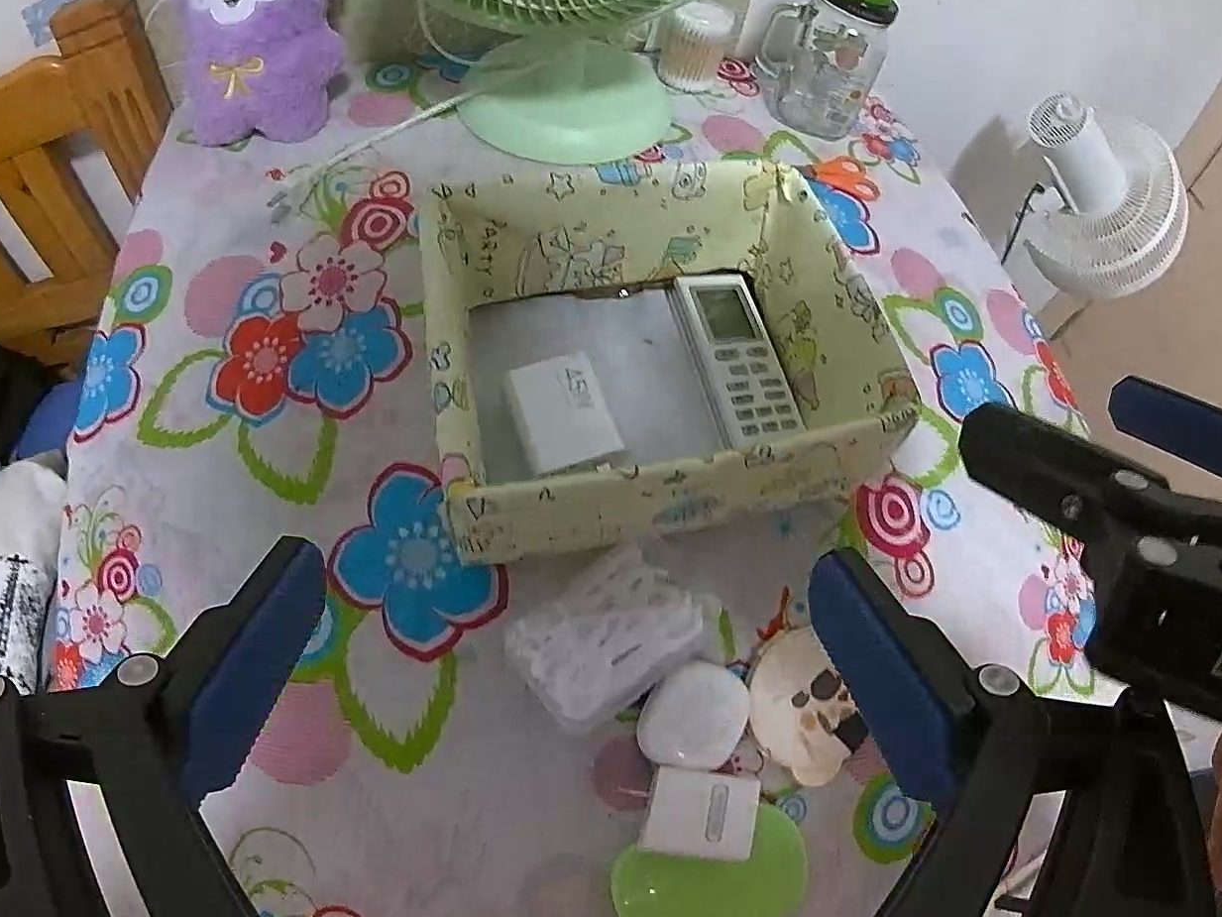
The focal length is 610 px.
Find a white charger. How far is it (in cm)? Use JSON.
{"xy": [554, 398], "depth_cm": 28.7}
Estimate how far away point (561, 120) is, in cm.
42.8
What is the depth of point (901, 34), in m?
0.546
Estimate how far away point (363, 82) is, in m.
0.472
